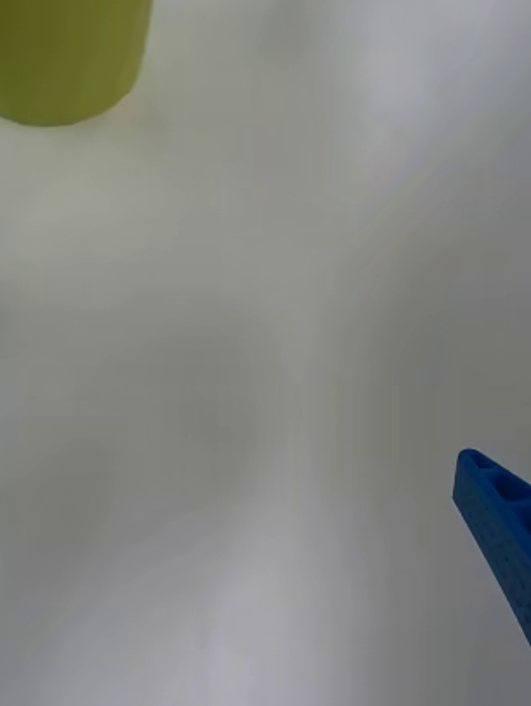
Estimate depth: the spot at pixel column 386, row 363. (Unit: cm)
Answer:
The depth is 50 centimetres.
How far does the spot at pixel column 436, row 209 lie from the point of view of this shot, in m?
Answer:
Around 0.55 metres.
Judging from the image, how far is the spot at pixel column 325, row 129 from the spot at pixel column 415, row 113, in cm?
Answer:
Estimated: 9 centimetres.
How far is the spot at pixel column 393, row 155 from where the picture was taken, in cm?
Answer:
I'd say 56 centimetres.
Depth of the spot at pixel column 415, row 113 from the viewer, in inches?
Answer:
Roughly 23 inches.
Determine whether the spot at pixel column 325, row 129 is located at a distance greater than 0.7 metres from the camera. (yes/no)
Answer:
No.
